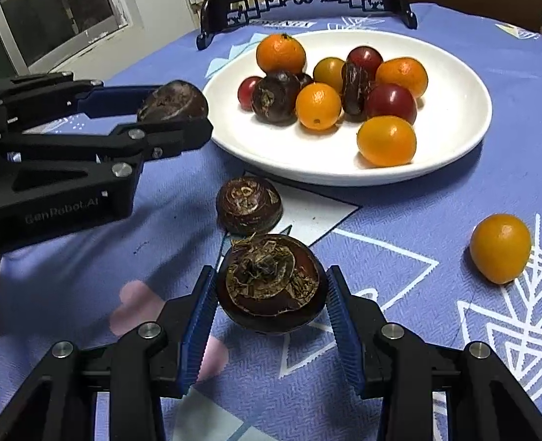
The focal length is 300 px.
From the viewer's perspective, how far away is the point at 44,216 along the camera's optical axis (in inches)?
2.87

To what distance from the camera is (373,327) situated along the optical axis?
0.271 ft

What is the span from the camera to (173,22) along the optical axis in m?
1.208

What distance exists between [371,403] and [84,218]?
0.448 feet

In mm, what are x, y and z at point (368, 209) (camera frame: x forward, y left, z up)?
(182, -61, 6)

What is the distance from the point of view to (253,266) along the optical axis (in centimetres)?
10.5

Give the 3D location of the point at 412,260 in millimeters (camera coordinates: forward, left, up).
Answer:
(155, -79, -23)

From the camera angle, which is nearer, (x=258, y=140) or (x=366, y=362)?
(x=366, y=362)

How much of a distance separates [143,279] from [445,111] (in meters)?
0.270

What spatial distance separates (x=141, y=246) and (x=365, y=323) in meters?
0.164

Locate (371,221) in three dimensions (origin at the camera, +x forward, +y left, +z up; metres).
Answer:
(0.176, -0.060, -0.001)

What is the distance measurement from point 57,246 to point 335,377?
0.776 feet

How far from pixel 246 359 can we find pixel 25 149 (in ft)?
0.438

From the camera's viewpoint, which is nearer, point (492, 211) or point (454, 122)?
point (492, 211)

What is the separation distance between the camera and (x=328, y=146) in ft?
0.713

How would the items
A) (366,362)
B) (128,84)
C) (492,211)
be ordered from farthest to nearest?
(128,84)
(492,211)
(366,362)

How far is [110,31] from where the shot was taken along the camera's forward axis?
3.499 feet

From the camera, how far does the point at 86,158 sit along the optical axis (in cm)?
9.5

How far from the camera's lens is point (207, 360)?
5.57 inches

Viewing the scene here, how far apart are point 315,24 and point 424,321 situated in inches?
19.76

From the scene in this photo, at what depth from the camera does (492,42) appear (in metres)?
0.324

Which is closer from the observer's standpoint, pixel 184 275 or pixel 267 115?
pixel 184 275

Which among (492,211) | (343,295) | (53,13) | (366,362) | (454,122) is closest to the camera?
(366,362)
